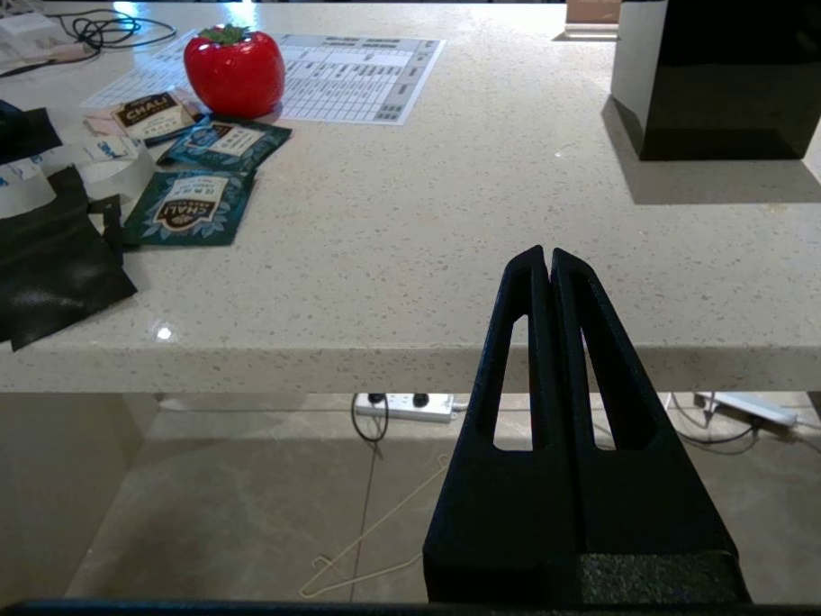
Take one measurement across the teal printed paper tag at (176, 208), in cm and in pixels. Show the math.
True size ~ 7.5 cm
Edge pixels: (133, 208), (244, 208)
Size in pixels = 244 - 133 = 111 px
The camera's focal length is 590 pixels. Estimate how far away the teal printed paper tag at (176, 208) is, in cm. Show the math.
Depth = focal length * true size / size in pixels = 590 * 7.5 / 111 = 39.9 cm
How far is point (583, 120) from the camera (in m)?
0.517
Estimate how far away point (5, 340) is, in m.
0.312
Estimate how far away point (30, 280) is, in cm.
33.0
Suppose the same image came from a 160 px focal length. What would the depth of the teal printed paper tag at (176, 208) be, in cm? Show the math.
Depth = focal length * true size / size in pixels = 160 * 7.5 / 111 = 10.8 cm
